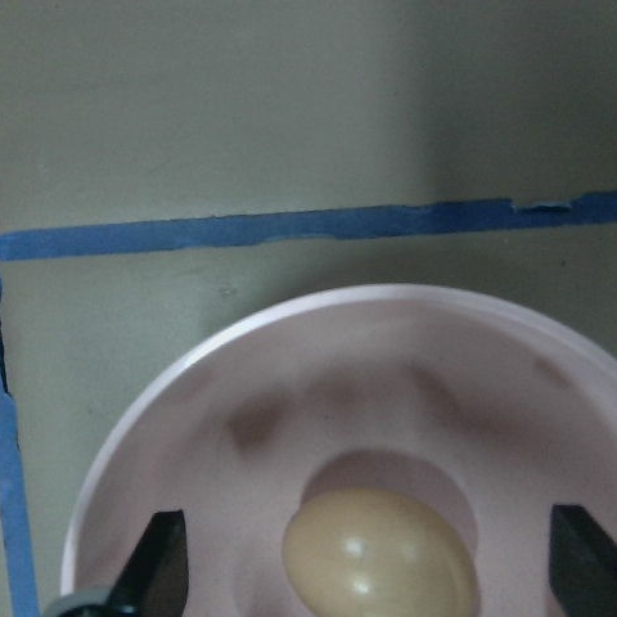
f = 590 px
How far apart sideways are the gripper tips and the egg, and in what direction, in millimetres? No need to be exact. Write numbers in words.
Five millimetres right.
how far away is the egg from the camera in this shot
I need it in millimetres. No need to be exact. Write numbers in words.
One hundred sixty-four millimetres.
Give the vertical distance between the gripper's pointing direction and the egg in the hand-mounted camera view. I need it in millimetres. No need to be exact. Write numbers in words.
Eleven millimetres down.
